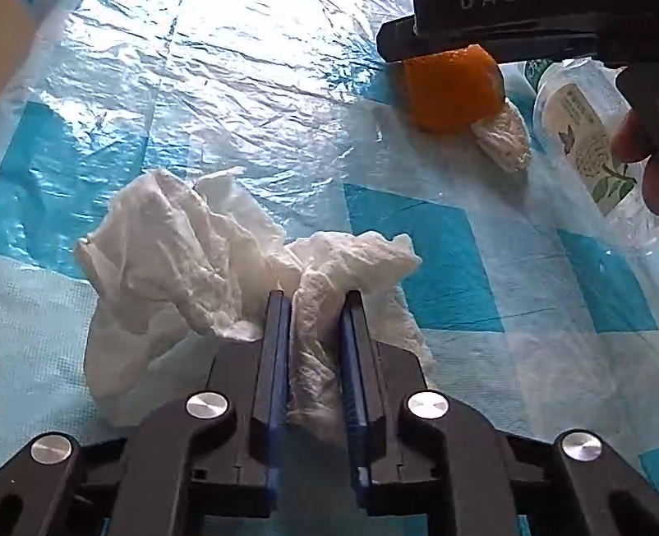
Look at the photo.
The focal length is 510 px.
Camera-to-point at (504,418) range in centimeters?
Around 14.9 centimeters.

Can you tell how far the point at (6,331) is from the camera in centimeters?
Close to 9.9 centimeters.

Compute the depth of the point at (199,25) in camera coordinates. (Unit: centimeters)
That's 19.2 centimeters.

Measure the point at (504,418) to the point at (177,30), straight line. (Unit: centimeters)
Straight line: 18.9 centimeters.

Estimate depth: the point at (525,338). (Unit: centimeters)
Maybe 17.4 centimeters.

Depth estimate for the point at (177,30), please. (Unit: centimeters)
Roughly 18.4 centimeters from the viewpoint.

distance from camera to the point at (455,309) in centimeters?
Estimated at 16.8 centimeters.

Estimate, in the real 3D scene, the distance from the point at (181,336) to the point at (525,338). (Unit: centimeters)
Around 12.1 centimeters.

